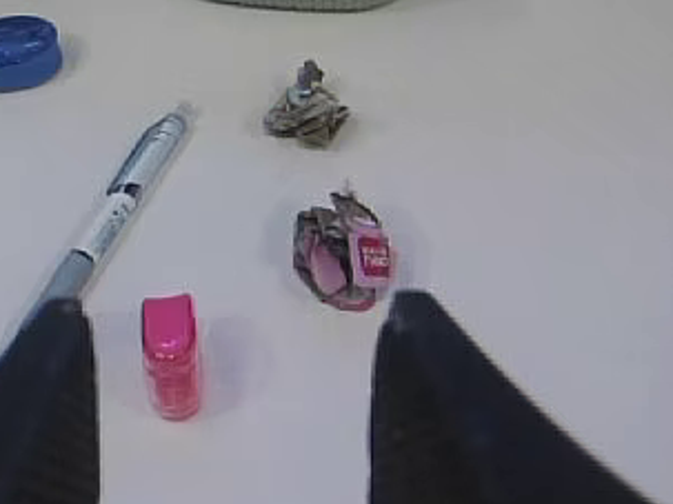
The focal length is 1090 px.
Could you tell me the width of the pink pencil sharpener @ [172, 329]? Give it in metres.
Side to side, the width of the pink pencil sharpener @ [172, 329] is about 0.018 m.

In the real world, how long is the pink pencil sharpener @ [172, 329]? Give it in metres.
The length of the pink pencil sharpener @ [172, 329] is about 0.043 m.

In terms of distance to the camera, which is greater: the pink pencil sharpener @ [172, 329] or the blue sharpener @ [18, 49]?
Of the pink pencil sharpener @ [172, 329] and the blue sharpener @ [18, 49], the one farther from the camera is the blue sharpener.

